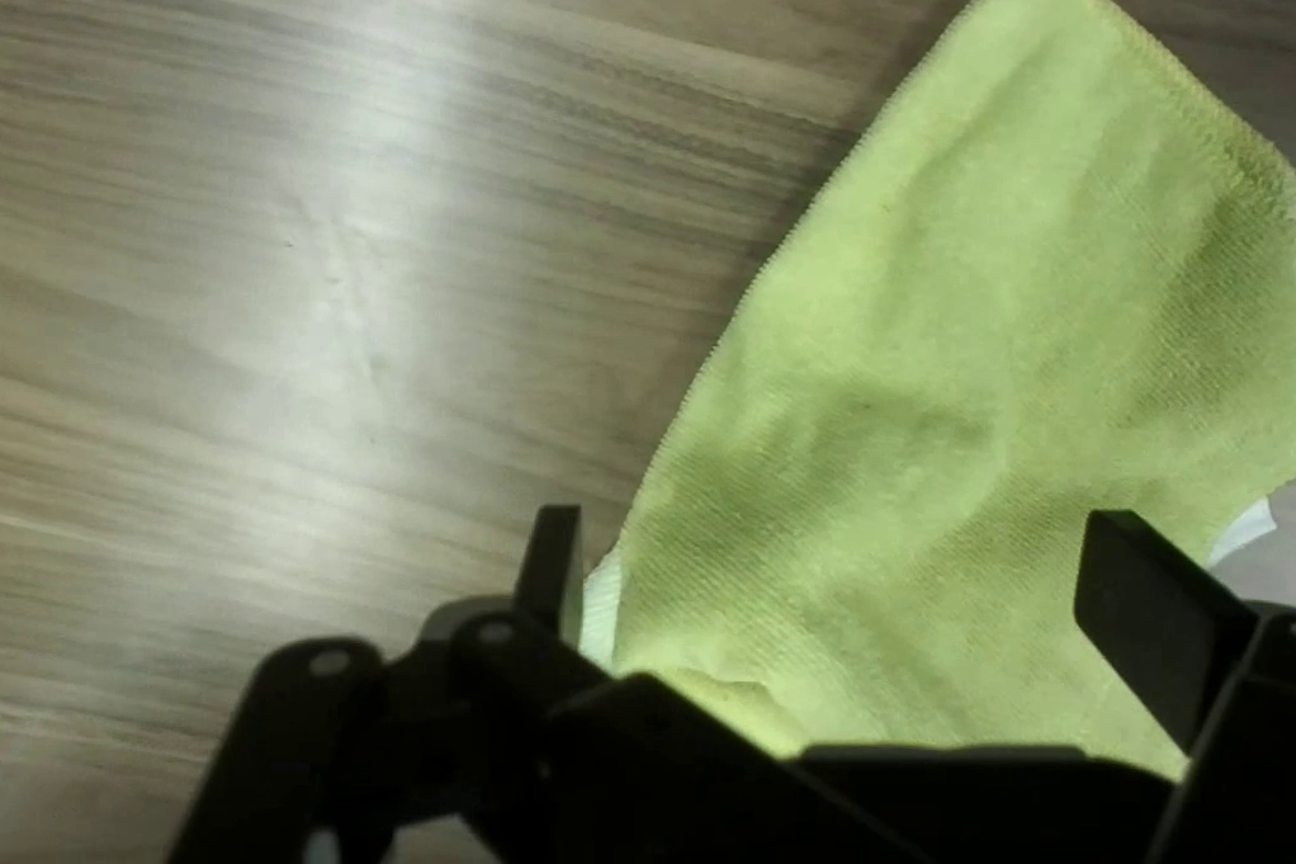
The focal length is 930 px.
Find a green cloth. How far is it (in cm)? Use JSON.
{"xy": [1023, 352], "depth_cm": 26.3}
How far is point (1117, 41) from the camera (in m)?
0.25
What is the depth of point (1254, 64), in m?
0.26
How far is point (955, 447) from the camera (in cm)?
25.7
